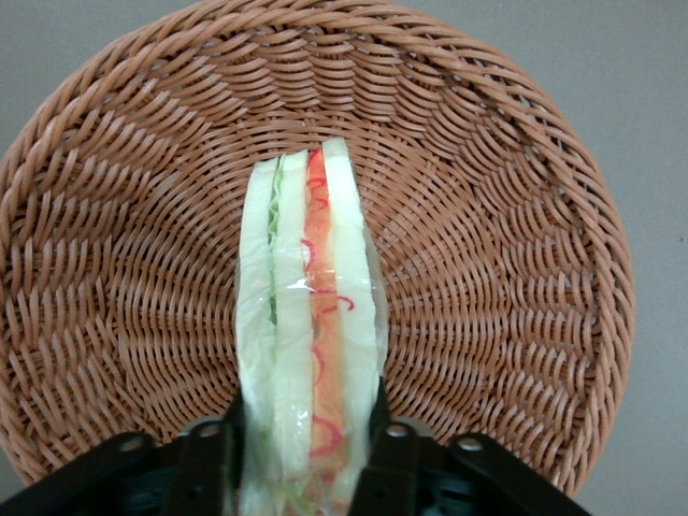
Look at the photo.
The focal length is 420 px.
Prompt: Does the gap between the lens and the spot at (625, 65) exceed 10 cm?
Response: yes

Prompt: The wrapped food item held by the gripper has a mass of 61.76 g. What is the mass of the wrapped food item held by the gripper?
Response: 61.76 g

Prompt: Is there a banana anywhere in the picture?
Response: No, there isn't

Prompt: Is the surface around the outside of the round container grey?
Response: Yes, it's grey

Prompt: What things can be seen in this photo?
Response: A wrapped sandwich, a woven basket, black gripper fingers and a grey surface

